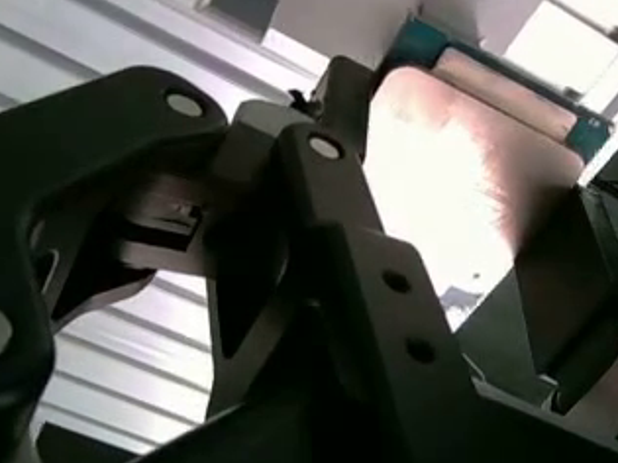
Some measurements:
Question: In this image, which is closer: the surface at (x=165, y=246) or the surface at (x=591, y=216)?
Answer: The surface at (x=165, y=246)

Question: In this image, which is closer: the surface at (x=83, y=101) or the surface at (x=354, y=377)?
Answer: The surface at (x=354, y=377)

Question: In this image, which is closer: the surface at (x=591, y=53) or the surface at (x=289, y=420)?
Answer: The surface at (x=289, y=420)

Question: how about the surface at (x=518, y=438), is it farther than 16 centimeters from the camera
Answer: No

